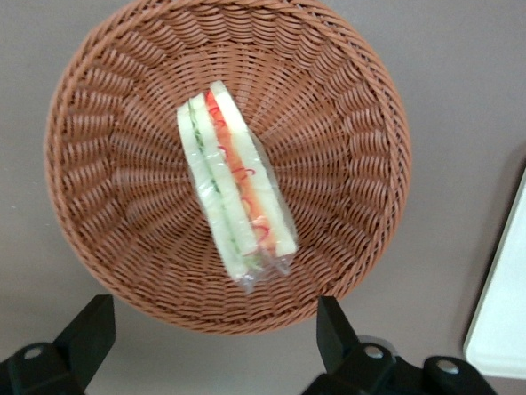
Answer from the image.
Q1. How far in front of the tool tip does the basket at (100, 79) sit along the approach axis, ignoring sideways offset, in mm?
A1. 127 millimeters.

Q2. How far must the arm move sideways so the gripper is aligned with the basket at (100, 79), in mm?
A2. Left 99 millimeters.

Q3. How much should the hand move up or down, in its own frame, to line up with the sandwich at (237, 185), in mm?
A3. Up 44 millimeters.

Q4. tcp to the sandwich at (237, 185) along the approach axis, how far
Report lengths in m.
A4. 0.076 meters.

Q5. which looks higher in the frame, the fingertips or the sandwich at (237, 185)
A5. The sandwich at (237, 185).

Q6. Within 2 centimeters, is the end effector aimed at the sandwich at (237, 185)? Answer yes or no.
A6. No.

